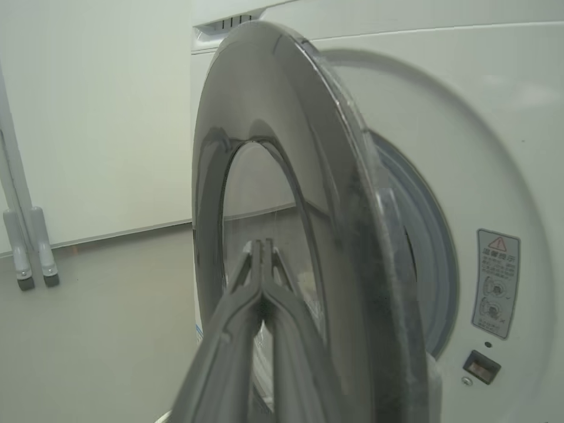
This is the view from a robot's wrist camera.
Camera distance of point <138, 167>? 1204 mm
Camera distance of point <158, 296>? 965 mm
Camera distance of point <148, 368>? 715 mm
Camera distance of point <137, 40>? 1041 mm
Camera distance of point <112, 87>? 1050 mm
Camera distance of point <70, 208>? 1105 mm
